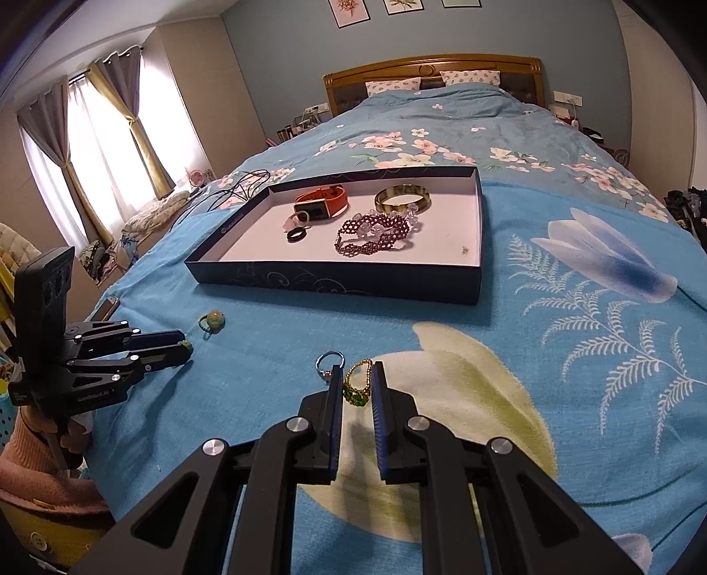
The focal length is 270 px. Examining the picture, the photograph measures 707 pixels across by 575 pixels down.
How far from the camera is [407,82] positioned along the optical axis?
147.6cm

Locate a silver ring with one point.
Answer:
[328,363]

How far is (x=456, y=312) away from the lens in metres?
0.168

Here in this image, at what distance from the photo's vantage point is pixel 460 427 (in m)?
0.117

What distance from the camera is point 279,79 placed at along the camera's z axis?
190.2cm

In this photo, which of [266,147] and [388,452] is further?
[266,147]

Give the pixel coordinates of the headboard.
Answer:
(432,70)

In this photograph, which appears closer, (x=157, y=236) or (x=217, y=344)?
(x=217, y=344)

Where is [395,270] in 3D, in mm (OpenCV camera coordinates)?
(26, -22, 169)

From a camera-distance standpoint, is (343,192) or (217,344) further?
(343,192)

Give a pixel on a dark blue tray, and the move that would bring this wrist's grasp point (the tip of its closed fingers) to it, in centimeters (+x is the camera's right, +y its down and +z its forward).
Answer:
(354, 283), offset (-0.1, -5.3, 6.3)

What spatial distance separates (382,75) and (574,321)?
2326 millimetres

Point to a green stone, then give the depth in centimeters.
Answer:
(357, 396), 12.4 centimeters

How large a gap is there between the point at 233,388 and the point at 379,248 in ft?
0.540

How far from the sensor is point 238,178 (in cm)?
100.9

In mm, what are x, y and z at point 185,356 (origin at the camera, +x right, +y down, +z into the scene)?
(-142, 42, 193)

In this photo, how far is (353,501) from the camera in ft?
0.342

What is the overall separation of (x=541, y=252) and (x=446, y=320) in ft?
0.365

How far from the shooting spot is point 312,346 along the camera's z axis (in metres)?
0.179

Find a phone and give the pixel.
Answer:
(106,308)

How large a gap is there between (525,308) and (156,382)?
0.983 feet

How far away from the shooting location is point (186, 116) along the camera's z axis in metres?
1.634
